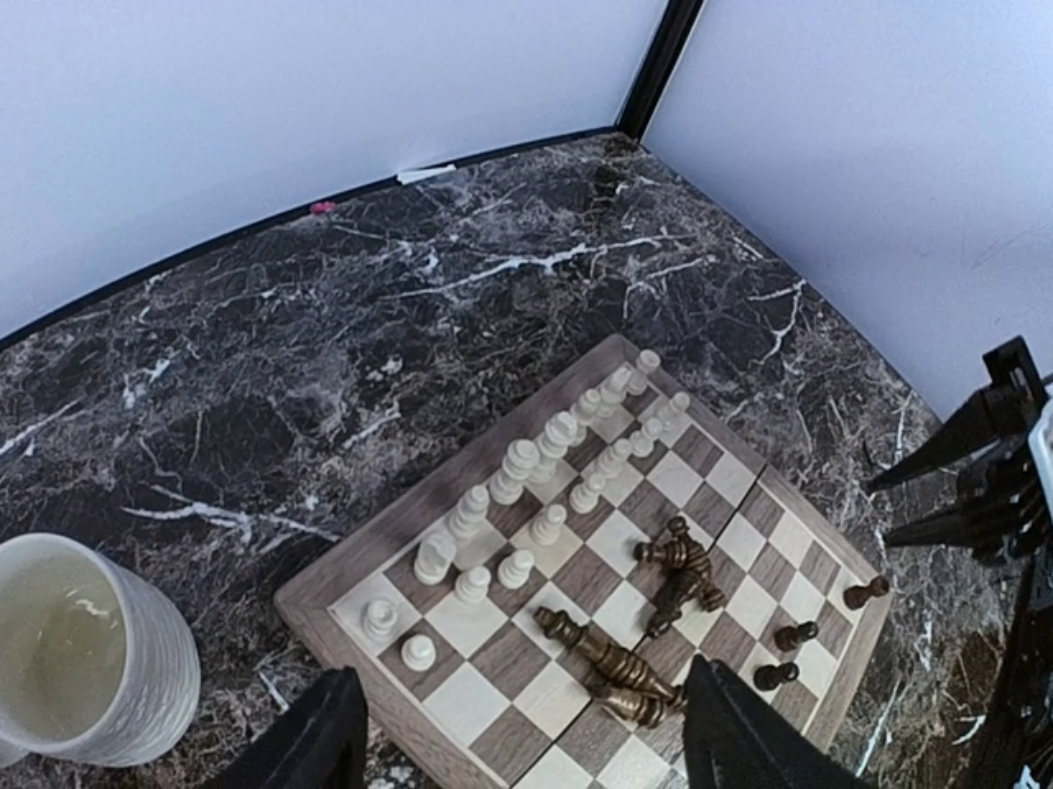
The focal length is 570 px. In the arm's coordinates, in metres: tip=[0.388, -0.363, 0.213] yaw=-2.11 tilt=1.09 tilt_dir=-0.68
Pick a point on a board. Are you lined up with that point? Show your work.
Board: pixel (502, 714)
Where the gripper would land if lowered straight down: (428, 737)
Error right in the picture ≈ 0.035 m
Error up in the picture ≈ 0.014 m
Picture right, in the arm's axes = (cos(yaw), sin(yaw)) = (cos(-2.11), sin(-2.11)) = (-0.513, -0.858)
Picture up, in the arm's axes = (-sin(yaw), cos(yaw)) = (0.858, -0.513)
Move = error right · picture right + error up · picture up = 0.035 · (-0.513, -0.858) + 0.014 · (0.858, -0.513) = (-0.006, -0.037) m
Target = tip + move = (0.388, -0.363) + (-0.006, -0.037) = (0.382, -0.400) m
Distance to move = √((-0.006)² + (-0.037)²) = 0.037 m
Lined up (within 0.02 m)? 0.037 ≥ 0.02, so no
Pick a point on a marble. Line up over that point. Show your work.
Marble: pixel (206, 426)
Where the gripper would land if lowered straight down: (428, 737)
Error right in the picture ≈ -0.145 m
Error up in the picture ≈ 0.163 m
Picture right, in the arm's axes = (cos(yaw), sin(yaw)) = (cos(-2.11), sin(-2.11)) = (-0.513, -0.858)
Picture up, in the arm's axes = (-sin(yaw), cos(yaw)) = (0.858, -0.513)
Move = error right · picture right + error up · picture up = -0.145 · (-0.513, -0.858) + 0.163 · (0.858, -0.513) = (0.214, 0.041) m
Target = tip + move = (0.388, -0.363) + (0.214, 0.041) = (0.602, -0.322) m
Distance to move = √(0.214² + 0.041²) = 0.218 m
Lined up before moving (within 0.02 m)? 0.218 ≥ 0.02, so no
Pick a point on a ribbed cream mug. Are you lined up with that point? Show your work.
Ribbed cream mug: pixel (101, 669)
Where the gripper would land if lowered straight down: (428, 737)
Error right in the picture ≈ -0.167 m
Error up in the picture ≈ 0.007 m
Picture right, in the arm's axes = (cos(yaw), sin(yaw)) = (cos(-2.11), sin(-2.11)) = (-0.513, -0.858)
Picture up, in the arm's axes = (-sin(yaw), cos(yaw)) = (0.858, -0.513)
Move = error right · picture right + error up · picture up = -0.167 · (-0.513, -0.858) + 0.007 · (0.858, -0.513) = (0.092, 0.140) m
Target = tip + move = (0.388, -0.363) + (0.092, 0.140) = (0.480, -0.223) m
Distance to move = √(0.092² + 0.140²) = 0.168 m
Lined up (within 0.02 m)? 0.168 ≥ 0.02, so no
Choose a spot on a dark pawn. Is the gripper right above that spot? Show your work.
Dark pawn: pixel (792, 636)
Where the gripper would land if lowered straight down: (428, 737)
Error right in the picture ≈ 0.204 m
Error up in the picture ≈ 0.046 m
Picture right, in the arm's axes = (cos(yaw), sin(yaw)) = (cos(-2.11), sin(-2.11)) = (-0.513, -0.858)
Picture up, in the arm's axes = (-sin(yaw), cos(yaw)) = (0.858, -0.513)
Move = error right · picture right + error up · picture up = 0.204 · (-0.513, -0.858) + 0.046 · (0.858, -0.513) = (-0.065, -0.199) m
Target = tip + move = (0.388, -0.363) + (-0.065, -0.199) = (0.323, -0.562) m
Distance to move = √((-0.065)² + (-0.199)²) = 0.209 m
Lined up (within 0.02 m)? 0.209 ≥ 0.02, so no
